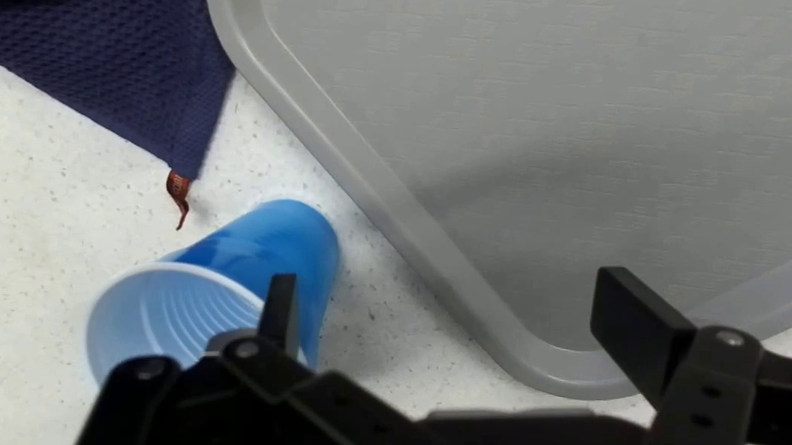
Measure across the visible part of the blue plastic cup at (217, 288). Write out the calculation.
True size ~ 10.4 cm
Endpoints: (98, 298), (333, 280)
Size in pixels = sqrt((333 - 98)**2 + (298 - 280)**2) = 236 px
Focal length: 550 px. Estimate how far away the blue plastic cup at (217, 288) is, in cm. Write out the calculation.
Depth = focal length * true size / size in pixels = 550 * 10.4 / 236 = 24.2 cm
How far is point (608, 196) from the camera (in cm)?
25.7
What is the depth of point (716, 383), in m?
0.092
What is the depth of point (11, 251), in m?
0.355
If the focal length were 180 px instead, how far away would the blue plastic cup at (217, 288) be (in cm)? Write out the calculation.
Depth = focal length * true size / size in pixels = 180 * 10.4 / 236 = 7.9 cm
